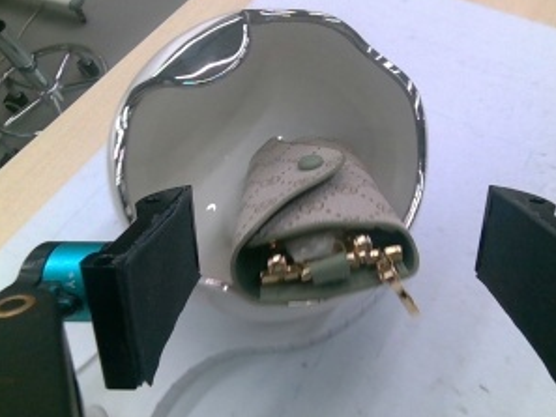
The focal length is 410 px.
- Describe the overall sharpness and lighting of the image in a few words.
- Slightly soft, evenly lit
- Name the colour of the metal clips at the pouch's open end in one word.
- Gold
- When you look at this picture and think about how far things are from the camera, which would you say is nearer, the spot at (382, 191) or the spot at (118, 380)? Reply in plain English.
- The spot at (118, 380) is closer to the camera.
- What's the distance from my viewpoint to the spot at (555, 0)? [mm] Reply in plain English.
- 317mm from the camera.
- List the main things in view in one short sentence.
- A patterned pouch with metal clips sits in a silver-rimmed white bowl on a table, with black gripper fingers at the edges and a wheeled chair base behind.
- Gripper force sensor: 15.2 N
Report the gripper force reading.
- 15.2 N
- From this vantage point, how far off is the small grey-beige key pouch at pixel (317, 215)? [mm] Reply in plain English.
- The depth is 134mm.
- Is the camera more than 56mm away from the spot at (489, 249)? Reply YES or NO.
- YES
